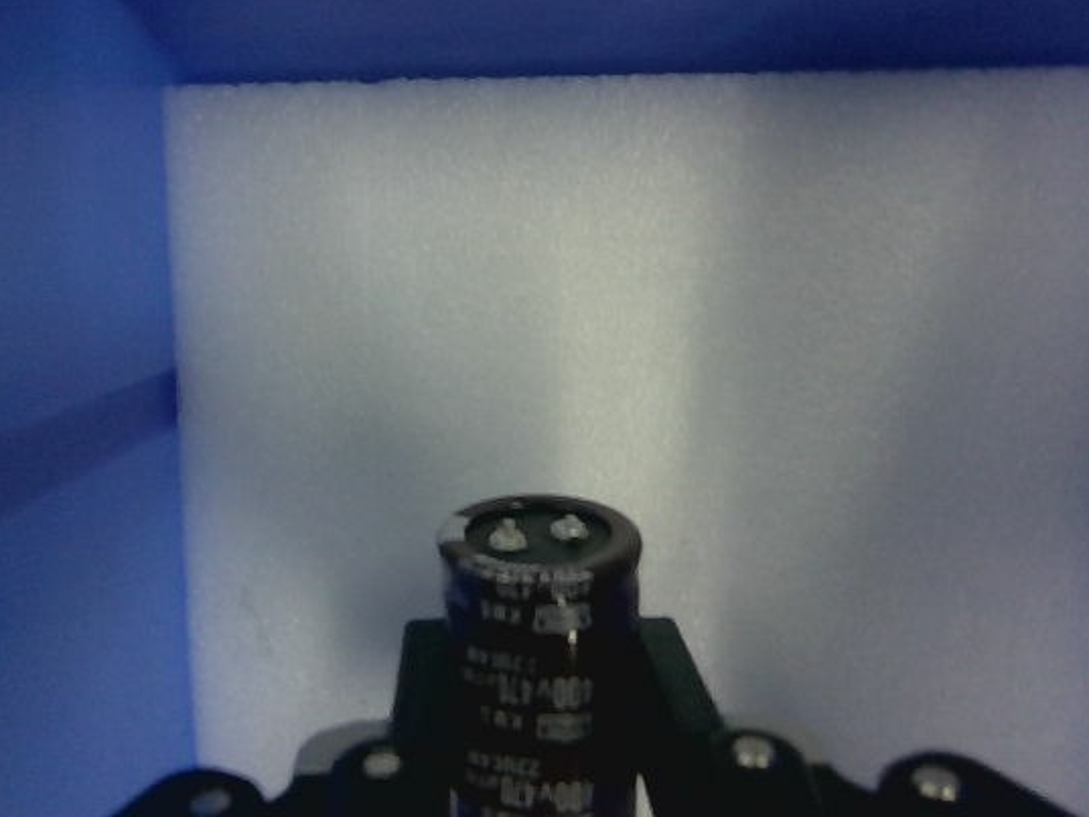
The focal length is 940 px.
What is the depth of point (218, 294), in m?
0.195
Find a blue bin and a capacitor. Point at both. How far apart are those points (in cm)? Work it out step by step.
Blue bin: pixel (3, 663), depth ≈ 14.3 cm
Capacitor: pixel (542, 592), depth ≈ 13.2 cm
Gap in the image plane ≈ 8.3 cm
Depth gap = 14.3 - 13.2 = 1.1 cm
Straight-line distance = sqrt(gap in the image plane^2 + depth gap^2) = sqrt(8.3^2 + 1.1^2) = 8.4 cm
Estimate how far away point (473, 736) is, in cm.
13.5
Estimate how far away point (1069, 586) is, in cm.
18.8
